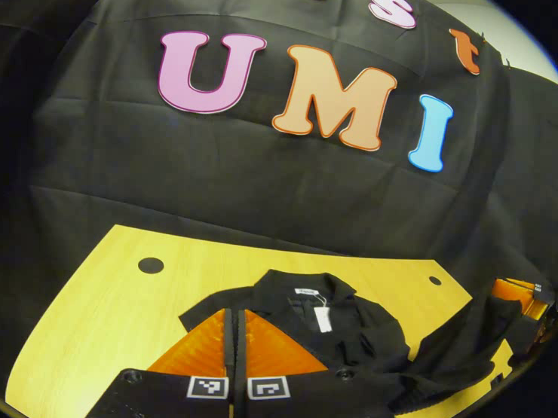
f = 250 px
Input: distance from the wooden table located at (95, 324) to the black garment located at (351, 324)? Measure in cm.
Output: Roughly 42.7 cm
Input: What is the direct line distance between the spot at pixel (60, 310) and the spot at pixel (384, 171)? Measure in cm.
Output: Roughly 87.3 cm
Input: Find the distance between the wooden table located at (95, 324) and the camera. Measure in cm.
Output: Roughly 22.8 cm
